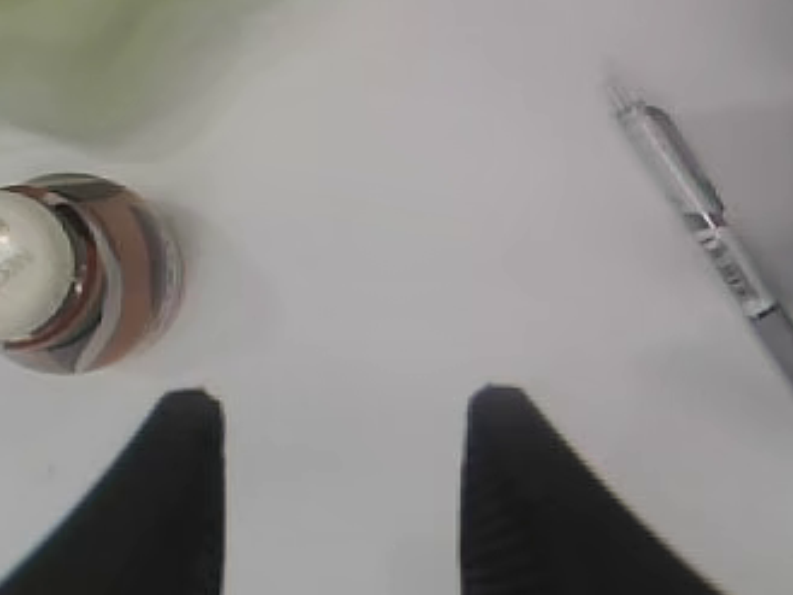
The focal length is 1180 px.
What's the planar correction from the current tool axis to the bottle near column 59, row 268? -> left by 5.9 cm, down by 3.9 cm
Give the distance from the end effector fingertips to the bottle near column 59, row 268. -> 14.5 cm
